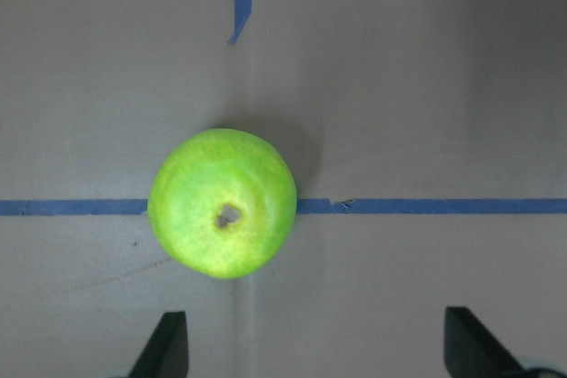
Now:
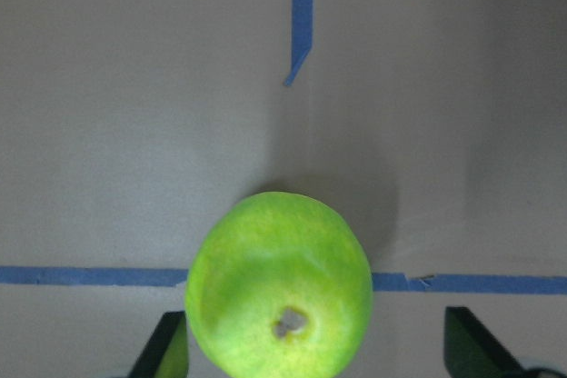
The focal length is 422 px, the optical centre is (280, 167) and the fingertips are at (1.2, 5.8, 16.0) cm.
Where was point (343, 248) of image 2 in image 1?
[270, 162]
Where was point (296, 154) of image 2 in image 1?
[240, 101]
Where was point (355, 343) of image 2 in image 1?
[280, 234]
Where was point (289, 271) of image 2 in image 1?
[227, 176]
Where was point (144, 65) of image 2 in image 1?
[111, 27]
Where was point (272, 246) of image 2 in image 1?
[213, 159]
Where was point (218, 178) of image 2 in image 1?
[176, 121]
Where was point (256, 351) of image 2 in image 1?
[203, 238]
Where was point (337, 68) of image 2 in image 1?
[272, 29]
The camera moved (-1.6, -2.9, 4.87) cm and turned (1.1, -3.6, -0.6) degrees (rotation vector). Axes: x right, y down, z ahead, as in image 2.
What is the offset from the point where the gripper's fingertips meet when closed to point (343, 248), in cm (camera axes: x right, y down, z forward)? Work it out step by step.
Match in image 1: (270, 162)
Lens distortion: small
Corrected for the turn = (270, 162) rotated by (-1.1, 3.6, 0.6) degrees = (297, 170)
Disparity in y = 170 - 248 = -78 px
Pixels from centre = 170 - 167 = 3 px
Depth = (focal length * move down - pixels from centre * move ahead) / disparity = (422 * (-2.9) - 3 * 4.87) / (-78) = (-1223.8 - 14.61) / (-78) = -1238.41 / (-78) = 15.9 cm
Right of the camera = (x - centre x) * depth / focal length = (343 - 280) * 15.9 / 422 = 2.4 cm
Down from the camera = (y - centre y) * depth / focal length = (248 - 167) * 15.9 / 422 = 3.1 cm
Offset = (right, down, depth) - fingertips = (2.4, 3.1, 15.9) - (1.2, 5.8, 16.0) = (1.2, -2.7, -0.1) cm
Would closing now pinch that exact spot? no
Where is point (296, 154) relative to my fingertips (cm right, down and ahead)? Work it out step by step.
Match in image 1: (240, 101)
Lens distortion: small
Corrected for the turn = (240, 101) rotated by (-1.1, 3.6, 0.6) degrees = (267, 109)
Disparity in y = 109 - 154 = -45 px
Pixels from centre = 109 - 167 = -58 px
Depth = (focal length * move down - pixels from centre * move ahead) / disparity = (422 * (-2.9) - (-58) * 4.87) / (-45) = (-1223.8 - (-282.46)) / (-45) = -941.34 / (-45) = 20.9 cm
Right of the camera = (x - centre x) * depth / focal length = (296 - 280) * 20.9 / 422 = 0.8 cm
Down from the camera = (y - centre y) * depth / focal length = (154 - 167) * 20.9 / 422 = -0.6 cm
Offset = (right, down, depth) - fingertips = (0.8, -0.6, 20.9) - (1.2, 5.8, 16.0) = (-0.4, -6.4, 4.9) cm
Would closing now pinch that exact spot? no
